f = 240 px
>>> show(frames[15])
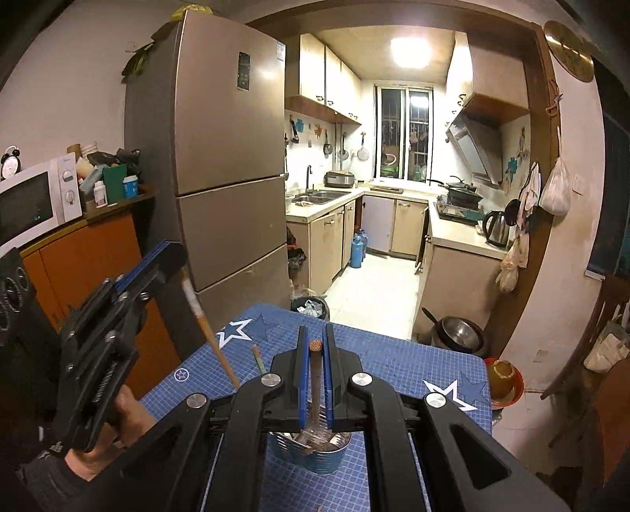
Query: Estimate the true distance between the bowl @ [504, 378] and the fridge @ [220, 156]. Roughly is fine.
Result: 159 cm
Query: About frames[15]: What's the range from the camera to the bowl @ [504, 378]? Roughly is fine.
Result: 84 cm
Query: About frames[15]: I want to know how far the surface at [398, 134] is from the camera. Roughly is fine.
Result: 275 cm
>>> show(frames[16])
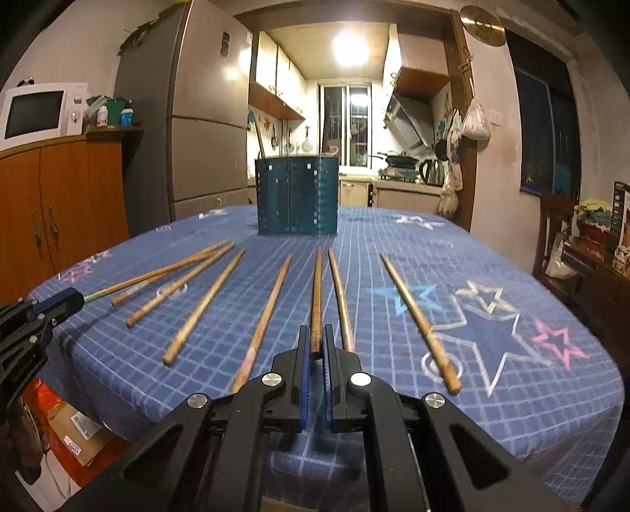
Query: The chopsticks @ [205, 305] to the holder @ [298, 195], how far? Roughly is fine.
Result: 26 cm
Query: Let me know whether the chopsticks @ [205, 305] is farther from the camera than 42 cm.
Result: no
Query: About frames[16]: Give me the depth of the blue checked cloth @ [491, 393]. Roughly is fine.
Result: 10 cm
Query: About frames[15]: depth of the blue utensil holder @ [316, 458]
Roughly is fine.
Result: 28 cm
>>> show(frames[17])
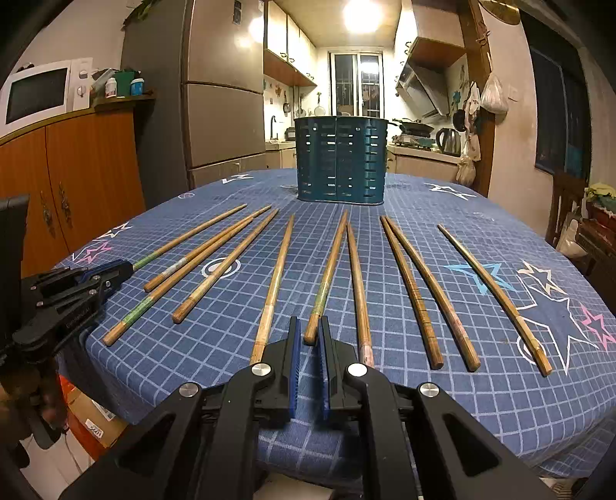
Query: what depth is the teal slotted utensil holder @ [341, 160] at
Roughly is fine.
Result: 34 cm
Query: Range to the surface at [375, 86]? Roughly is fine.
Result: 264 cm
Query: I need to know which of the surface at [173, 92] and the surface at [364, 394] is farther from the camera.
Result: the surface at [173, 92]
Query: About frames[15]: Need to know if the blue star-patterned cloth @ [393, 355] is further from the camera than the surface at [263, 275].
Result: no
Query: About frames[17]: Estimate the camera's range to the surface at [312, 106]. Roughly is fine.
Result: 290 cm
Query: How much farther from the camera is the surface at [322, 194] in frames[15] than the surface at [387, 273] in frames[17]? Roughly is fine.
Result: 218 cm
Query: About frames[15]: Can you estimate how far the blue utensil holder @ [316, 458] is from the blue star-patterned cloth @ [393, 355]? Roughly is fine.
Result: 38 cm
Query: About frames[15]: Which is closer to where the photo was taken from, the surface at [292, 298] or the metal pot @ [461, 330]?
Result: the metal pot @ [461, 330]
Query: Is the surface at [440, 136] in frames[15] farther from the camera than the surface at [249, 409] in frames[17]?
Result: yes
